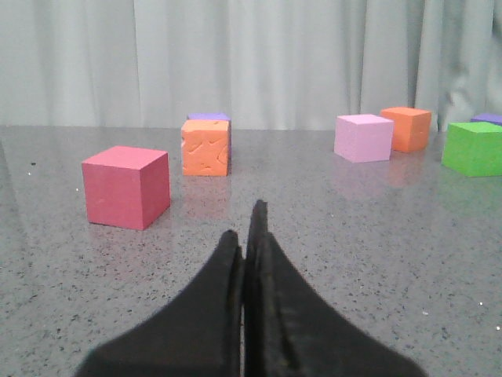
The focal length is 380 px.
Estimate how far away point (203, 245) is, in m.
0.34
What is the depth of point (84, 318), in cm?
25.2
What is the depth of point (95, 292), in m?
0.28
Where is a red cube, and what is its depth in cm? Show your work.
Position in the image: (126, 178)
Endpoints: (85, 188), (169, 188)
Size in the image = 169 - 85 = 84 px
Real size ≈ 8.2 cm
Depth = focal length * real size / size in the image = 380 * 8.2 / 84 = 37.1 cm
